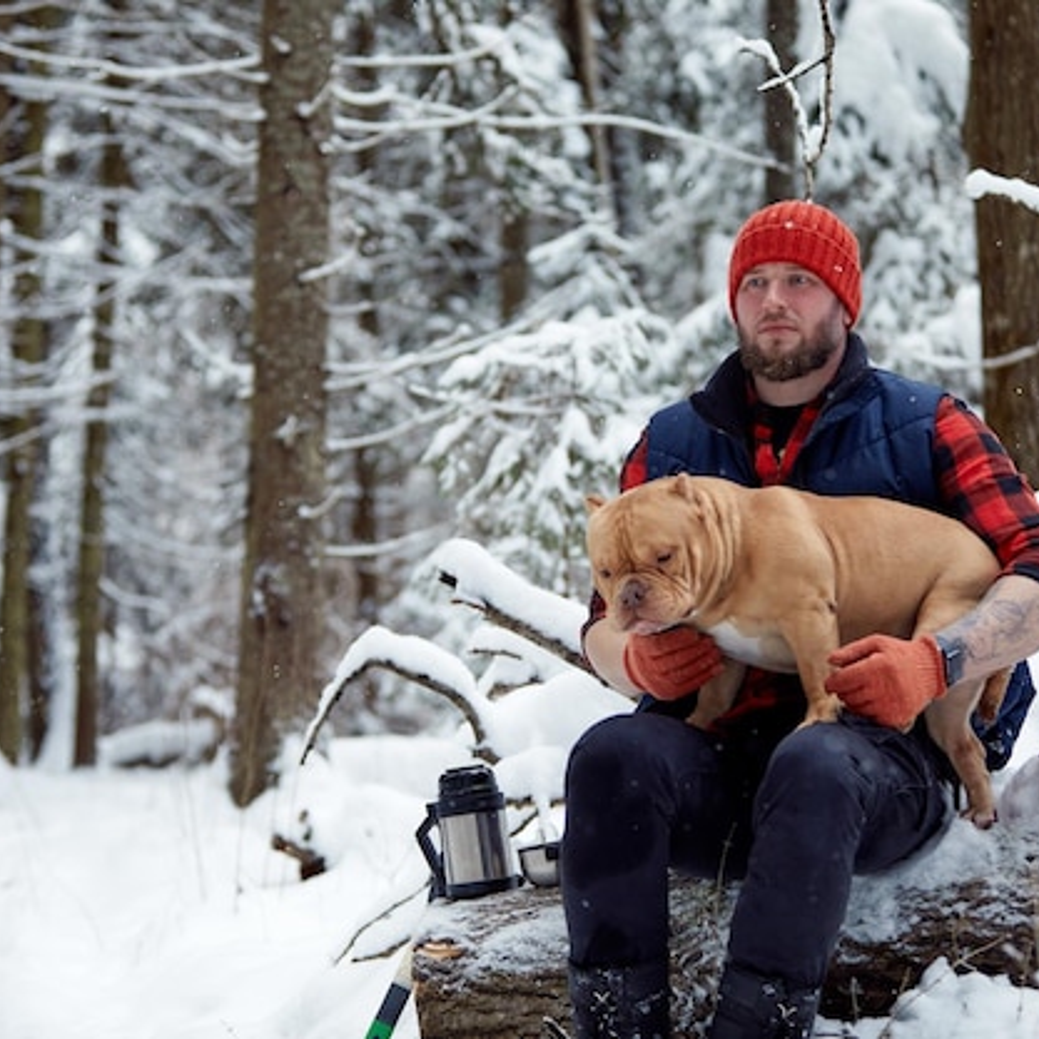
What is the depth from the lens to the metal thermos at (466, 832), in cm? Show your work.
Edge pixels: (453, 767), (476, 898)
Physical span across the view ≈ 33.1 cm
Span in pixels = √((476 − 453)² + (898 − 767)²) = 133 px
Focal length ≈ 1440 px
Distance from the camera = focal length × physical span ÷ span in pixels = 1440 × 33.1 ÷ 133 = 358.4 cm
